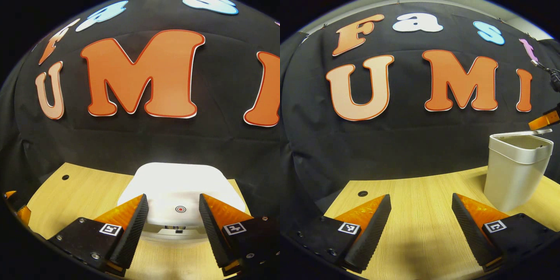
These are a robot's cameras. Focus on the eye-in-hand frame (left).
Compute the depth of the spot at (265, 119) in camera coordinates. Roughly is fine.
The camera is 0.24 m from the spot at (265, 119).
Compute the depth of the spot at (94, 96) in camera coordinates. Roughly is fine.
The camera is 0.35 m from the spot at (94, 96).
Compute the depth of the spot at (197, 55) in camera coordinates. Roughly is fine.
The camera is 0.21 m from the spot at (197, 55).
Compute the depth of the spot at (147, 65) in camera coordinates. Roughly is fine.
The camera is 0.26 m from the spot at (147, 65).
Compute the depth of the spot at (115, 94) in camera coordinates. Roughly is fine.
The camera is 0.33 m from the spot at (115, 94).
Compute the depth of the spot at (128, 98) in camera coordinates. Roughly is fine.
The camera is 0.33 m from the spot at (128, 98).
